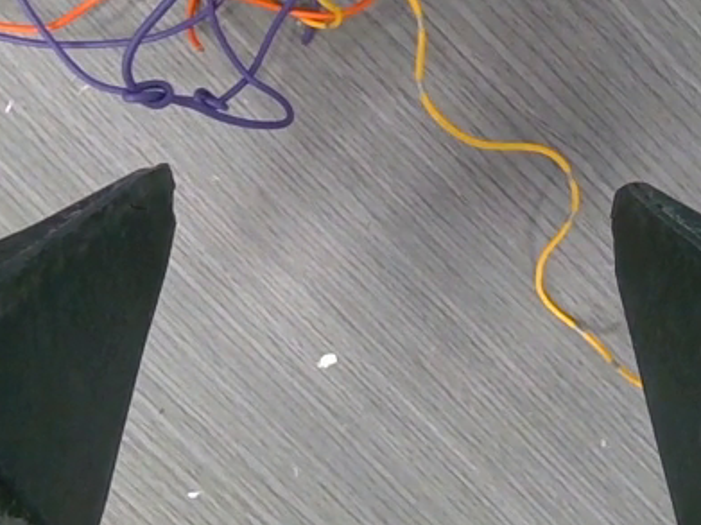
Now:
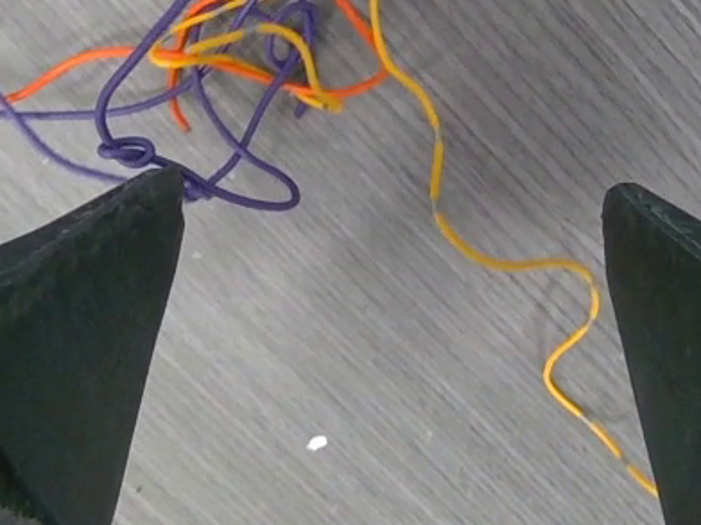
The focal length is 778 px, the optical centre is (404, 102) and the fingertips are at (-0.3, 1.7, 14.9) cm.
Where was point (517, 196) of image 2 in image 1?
[506, 113]
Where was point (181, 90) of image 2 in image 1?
[198, 20]
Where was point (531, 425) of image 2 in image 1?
[528, 338]
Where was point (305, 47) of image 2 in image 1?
out of view
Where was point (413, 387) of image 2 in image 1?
[416, 303]
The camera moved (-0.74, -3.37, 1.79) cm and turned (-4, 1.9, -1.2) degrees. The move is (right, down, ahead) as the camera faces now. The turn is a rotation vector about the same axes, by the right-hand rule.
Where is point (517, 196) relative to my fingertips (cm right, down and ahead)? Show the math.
Match in image 1: (506, 113)
Lens distortion: small
With the camera's turn undone = (506, 113) rotated by (4, -1.9, 1.2) degrees = (480, 61)
Shift in y = 61 - 196 = -135 px
Pixels from centre = 61 - 102 = -41 px
Depth = (focal length × move down - pixels from centre × move ahead) / shift = (778 × (-3.37) - (-41) × 1.79) / (-135) = (-2621.86 - (-73.39)) / (-135) = -2548.47 / (-135) = 18.9 cm
Right of the camera = (x - centre x) × depth / focal length = (517 - 404) × 18.9 / 778 = 2.7 cm
Down from the camera = (y - centre y) × depth / focal length = (196 - 102) × 18.9 / 778 = 2.3 cm
Offset = (right, down, depth) - fingertips = (2.7, 2.3, 18.9) - (-0.3, 1.7, 14.9) = (3.0, 0.6, 4.0) cm
Between the fingers? no
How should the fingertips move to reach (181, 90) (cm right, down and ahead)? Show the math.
Match in image 1: (198, 20)
Lens distortion: small
With the camera's turn undone = (198, 20) rotated by (4, -1.9, 1.2) degrees = (170, -41)
Shift in y = -41 - 90 = -131 px
Pixels from centre = -41 - 102 = -143 px
Depth = (focal length × move down - pixels from centre × move ahead) / shift = (778 × (-3.37) - (-143) × 1.79) / (-131) = (-2621.86 - (-255.97)) / (-131) = -2365.89 / (-131) = 18.1 cm
Right of the camera = (x - centre x) × depth / focal length = (181 - 404) × 18.1 / 778 = -5.2 cm
Down from the camera = (y - centre y) × depth / focal length = (90 - 102) × 18.1 / 778 = -0.3 cm
Offset = (right, down, depth) - fingertips = (-5.2, -0.3, 18.1) - (-0.3, 1.7, 14.9) = (-4.9, -2.0, 3.2) cm
Between the fingers? no
